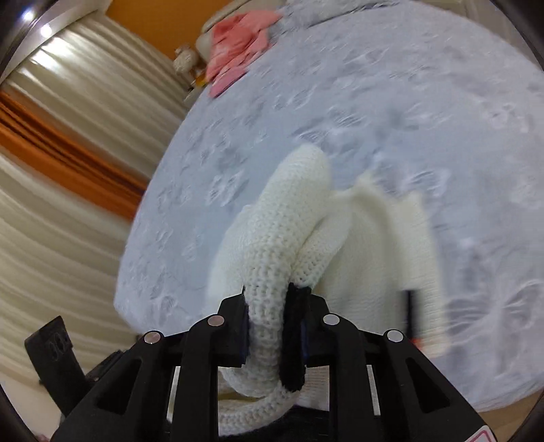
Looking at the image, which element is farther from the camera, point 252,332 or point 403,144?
point 403,144

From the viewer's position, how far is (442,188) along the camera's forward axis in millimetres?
196

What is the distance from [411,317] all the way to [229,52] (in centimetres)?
156.2

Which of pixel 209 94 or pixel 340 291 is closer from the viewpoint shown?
pixel 340 291

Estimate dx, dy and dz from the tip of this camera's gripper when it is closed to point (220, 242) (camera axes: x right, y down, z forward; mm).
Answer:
(-98, -11, 253)

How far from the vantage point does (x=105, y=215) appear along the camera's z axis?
45.98 inches

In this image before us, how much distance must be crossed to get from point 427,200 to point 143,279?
2.259ft

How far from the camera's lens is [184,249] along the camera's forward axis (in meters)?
0.453

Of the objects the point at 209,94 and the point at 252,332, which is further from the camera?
the point at 209,94

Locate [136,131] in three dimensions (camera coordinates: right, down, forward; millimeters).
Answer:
(-1156, -829, 1377)

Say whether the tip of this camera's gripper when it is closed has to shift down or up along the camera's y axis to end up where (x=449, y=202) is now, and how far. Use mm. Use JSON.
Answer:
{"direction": "up", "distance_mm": 68}

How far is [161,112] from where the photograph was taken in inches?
62.09

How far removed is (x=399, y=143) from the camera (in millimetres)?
254

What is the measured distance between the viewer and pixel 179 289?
405 mm

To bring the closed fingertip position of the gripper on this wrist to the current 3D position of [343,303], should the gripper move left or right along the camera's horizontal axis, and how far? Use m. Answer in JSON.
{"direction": "right", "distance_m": 0.073}

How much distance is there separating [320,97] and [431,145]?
0.286 meters

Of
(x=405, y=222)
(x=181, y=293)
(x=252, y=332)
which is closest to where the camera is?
(x=252, y=332)

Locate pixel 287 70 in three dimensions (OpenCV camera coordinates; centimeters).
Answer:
(5.1, -56.1, 59.3)

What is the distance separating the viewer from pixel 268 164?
1.314 ft

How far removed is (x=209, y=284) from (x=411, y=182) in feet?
1.158

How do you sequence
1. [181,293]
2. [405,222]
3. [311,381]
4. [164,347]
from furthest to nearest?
1. [181,293]
2. [405,222]
3. [311,381]
4. [164,347]

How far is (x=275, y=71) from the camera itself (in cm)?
65.0

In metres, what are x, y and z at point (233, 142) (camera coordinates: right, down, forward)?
(-0.109, -0.234, 0.534)

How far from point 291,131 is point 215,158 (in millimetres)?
246

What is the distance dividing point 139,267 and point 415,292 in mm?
712

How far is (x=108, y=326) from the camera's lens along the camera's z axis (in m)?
1.054

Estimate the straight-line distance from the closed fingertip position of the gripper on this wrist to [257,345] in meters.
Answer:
0.048
